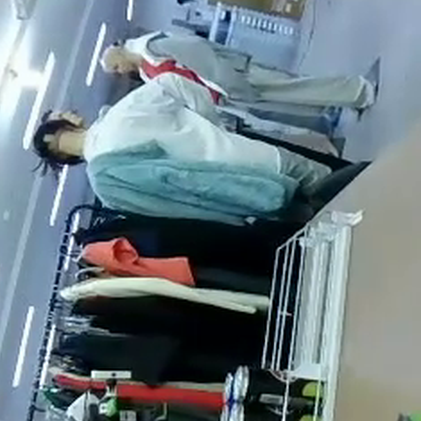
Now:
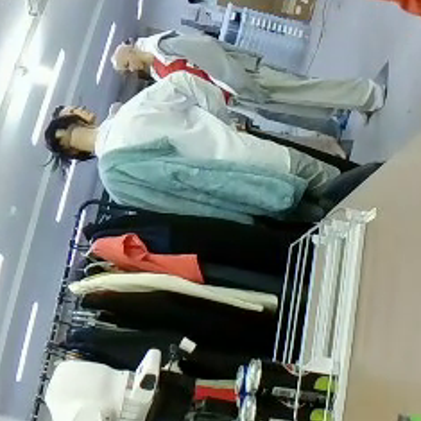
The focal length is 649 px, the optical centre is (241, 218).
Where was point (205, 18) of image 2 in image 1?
[195, 18]
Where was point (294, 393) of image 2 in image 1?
[282, 400]
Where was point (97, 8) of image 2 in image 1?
[86, 10]
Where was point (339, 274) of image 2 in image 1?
[327, 278]
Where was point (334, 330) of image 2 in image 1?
[322, 334]
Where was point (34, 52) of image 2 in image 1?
[24, 56]
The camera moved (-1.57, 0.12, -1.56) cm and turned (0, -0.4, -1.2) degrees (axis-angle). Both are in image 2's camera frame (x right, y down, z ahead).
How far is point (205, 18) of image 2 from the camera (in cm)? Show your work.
In image 1: (195, 18)
Lens distortion: too large to triangulate
Estimated depth ≈ 555.8 cm
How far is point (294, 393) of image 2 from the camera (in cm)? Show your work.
In image 1: (282, 400)
Lens distortion: too large to triangulate
Estimated depth ≈ 97.6 cm
